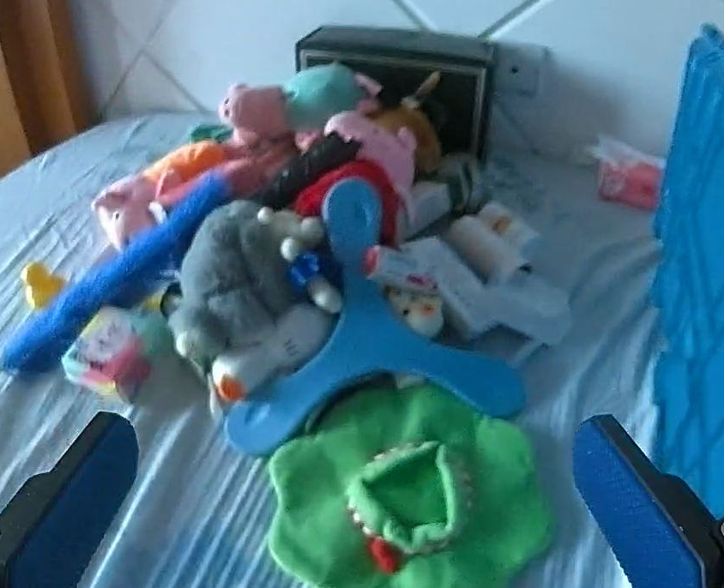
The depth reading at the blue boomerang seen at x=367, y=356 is 41.2 centimeters.
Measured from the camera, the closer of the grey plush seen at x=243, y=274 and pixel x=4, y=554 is pixel x=4, y=554.
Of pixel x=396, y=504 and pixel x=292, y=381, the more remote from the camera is pixel x=292, y=381.
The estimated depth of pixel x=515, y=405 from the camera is 40.3 centimeters.
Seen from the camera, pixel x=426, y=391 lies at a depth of 40.7 centimeters.
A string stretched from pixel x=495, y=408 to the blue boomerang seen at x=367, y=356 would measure 10.9 centimeters.
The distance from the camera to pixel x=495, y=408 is 39.7 centimeters.
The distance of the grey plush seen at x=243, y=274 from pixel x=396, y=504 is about 20.8 centimeters.
